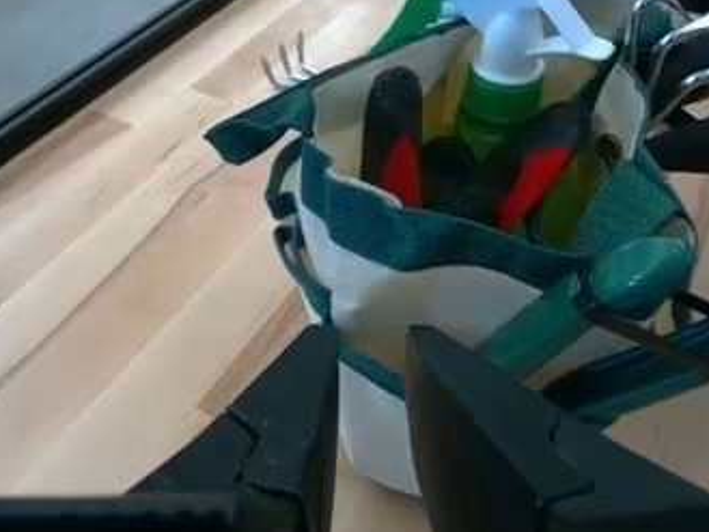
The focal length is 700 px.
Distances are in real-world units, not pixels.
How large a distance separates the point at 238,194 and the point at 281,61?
149 mm

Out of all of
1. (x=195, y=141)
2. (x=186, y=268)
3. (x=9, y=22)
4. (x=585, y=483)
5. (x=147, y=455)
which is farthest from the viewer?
(x=9, y=22)

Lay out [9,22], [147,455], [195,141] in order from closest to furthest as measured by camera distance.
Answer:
[147,455] → [195,141] → [9,22]

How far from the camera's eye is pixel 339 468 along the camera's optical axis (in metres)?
0.29

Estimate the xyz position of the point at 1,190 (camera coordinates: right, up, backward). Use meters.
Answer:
(-0.222, 0.047, -0.421)

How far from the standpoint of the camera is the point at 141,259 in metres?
0.38

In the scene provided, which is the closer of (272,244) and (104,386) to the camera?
(104,386)

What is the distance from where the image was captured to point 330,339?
3.95 inches

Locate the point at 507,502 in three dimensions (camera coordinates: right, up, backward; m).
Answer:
(0.014, -0.022, -0.068)

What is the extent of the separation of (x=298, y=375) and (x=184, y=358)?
0.26 metres

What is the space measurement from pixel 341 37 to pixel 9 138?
0.25m

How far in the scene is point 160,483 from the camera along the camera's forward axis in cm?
6.0

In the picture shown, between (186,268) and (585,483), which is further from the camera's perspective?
(186,268)

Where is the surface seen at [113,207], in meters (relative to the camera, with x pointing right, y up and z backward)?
(-0.145, 0.035, -0.408)

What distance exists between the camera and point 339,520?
0.28m

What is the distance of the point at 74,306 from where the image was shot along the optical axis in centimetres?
35.8

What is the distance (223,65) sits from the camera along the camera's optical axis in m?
0.51

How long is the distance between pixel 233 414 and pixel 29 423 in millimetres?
279

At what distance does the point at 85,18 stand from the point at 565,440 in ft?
8.54

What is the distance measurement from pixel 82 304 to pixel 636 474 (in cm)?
33.9

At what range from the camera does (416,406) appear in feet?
0.32

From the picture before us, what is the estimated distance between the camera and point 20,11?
93.80 inches

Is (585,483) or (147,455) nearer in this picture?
(585,483)
